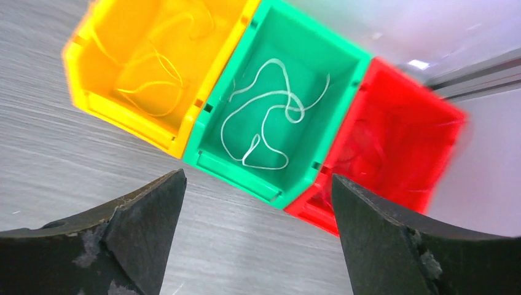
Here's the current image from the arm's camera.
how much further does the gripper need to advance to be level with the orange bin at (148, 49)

19.6 centimeters

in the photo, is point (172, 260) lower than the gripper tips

Yes

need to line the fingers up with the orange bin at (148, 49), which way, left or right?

Left

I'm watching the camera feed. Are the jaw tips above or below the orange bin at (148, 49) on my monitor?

Below

